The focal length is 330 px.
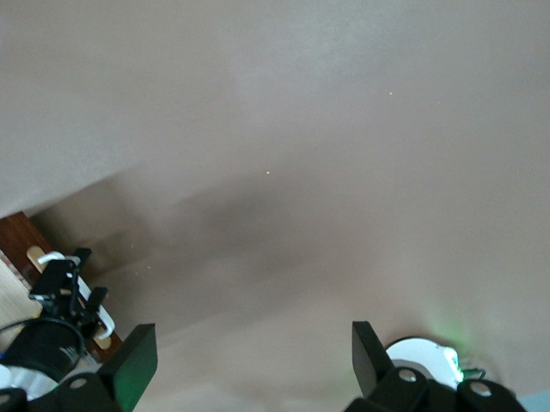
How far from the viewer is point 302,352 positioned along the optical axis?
736 millimetres

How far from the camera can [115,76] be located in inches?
21.87

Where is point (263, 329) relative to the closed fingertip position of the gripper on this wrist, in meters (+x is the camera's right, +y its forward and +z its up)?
(-0.019, 0.555, -0.204)

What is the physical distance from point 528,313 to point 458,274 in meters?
0.182

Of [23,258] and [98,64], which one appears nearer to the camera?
[23,258]

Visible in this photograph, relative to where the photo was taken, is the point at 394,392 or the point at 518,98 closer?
the point at 394,392

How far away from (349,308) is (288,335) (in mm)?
146

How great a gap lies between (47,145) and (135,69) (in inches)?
8.72

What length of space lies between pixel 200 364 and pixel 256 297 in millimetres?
230

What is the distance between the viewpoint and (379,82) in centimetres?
54.2

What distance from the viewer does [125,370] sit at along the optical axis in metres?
0.118

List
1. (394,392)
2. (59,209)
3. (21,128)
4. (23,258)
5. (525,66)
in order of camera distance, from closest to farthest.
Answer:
(394,392) → (23,258) → (525,66) → (21,128) → (59,209)

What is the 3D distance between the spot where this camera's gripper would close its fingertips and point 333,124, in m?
0.463

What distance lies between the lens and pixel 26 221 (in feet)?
1.734

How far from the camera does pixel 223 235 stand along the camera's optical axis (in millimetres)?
647

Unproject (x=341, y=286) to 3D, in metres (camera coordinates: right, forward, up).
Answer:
(0.131, 0.674, -0.160)

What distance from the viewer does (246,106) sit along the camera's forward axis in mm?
563

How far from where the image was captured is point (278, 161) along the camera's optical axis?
59.3 cm

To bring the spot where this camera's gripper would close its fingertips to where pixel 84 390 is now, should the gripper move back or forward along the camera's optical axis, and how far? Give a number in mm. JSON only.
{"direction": "back", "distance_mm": 64}

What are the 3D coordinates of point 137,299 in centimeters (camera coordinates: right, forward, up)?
(-29.9, 70.7, -19.6)

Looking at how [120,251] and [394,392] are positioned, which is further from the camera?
[120,251]

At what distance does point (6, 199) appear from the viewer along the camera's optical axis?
25.19 inches

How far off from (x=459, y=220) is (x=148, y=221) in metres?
0.590

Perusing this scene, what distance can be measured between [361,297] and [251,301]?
0.228 metres

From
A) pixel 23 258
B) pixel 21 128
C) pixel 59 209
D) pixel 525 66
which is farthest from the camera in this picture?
pixel 59 209

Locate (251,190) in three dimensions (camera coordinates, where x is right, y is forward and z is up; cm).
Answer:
(-4.7, 61.4, 3.0)

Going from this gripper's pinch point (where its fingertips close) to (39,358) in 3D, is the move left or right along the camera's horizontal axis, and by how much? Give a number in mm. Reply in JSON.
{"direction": "left", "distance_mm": 279}
